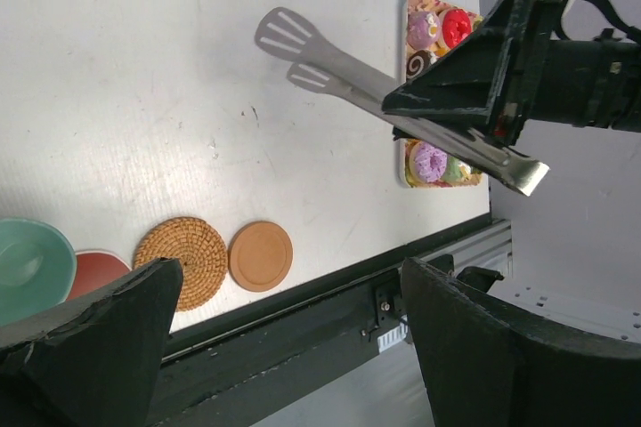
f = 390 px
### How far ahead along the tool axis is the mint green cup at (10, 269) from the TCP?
Around 10.5 centimeters to go.

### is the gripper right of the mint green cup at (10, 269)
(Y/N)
Y.

